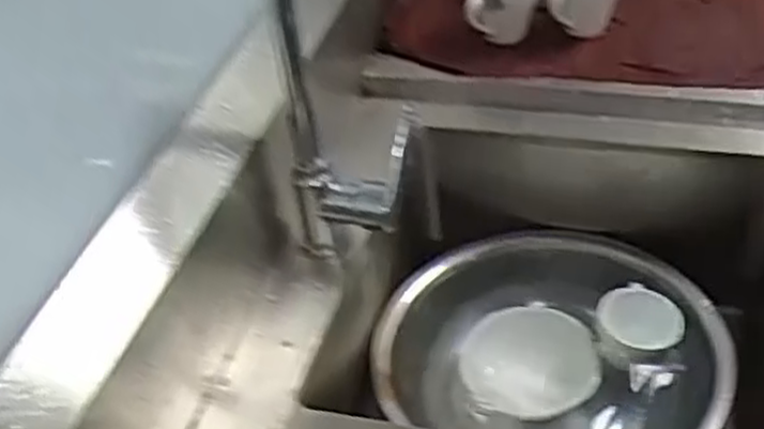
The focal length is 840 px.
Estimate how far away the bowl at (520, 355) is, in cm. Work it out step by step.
Opposite edges: (457, 364), (601, 364)
Real size ≈ 15.4 cm
Size in pixels = 601 − 457 = 144 px
Distance from the camera = focal length × real size / size in pixels = 840 × 15.4 / 144 = 89.8 cm
